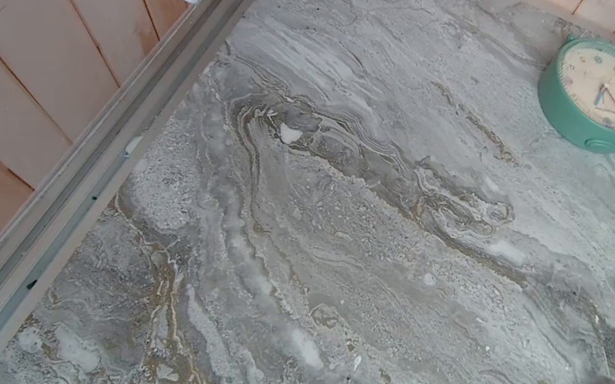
Of the point at (544, 367) and the point at (479, 57), the lower depth value goes to the point at (544, 367).
Taking depth into account, the point at (42, 198) and the point at (479, 57) are 0.44 metres apart.
The depth of the point at (42, 198) is 0.41 metres.
